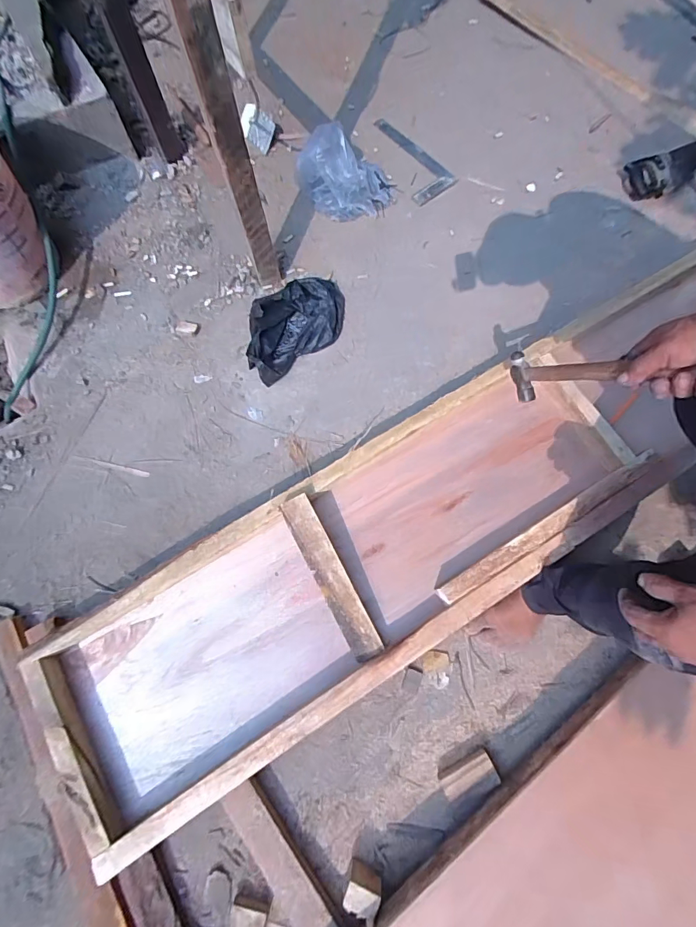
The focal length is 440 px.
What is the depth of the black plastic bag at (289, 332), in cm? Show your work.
Opposite edges: (246, 355), (341, 291)
Physical size ≈ 29.1 cm
Apparent size = √((341 - 246)² + (355 - 291)²) = 115 px
Depth = focal length × physical size / apparent size = 440 × 29.1 / 115 = 111.3 cm
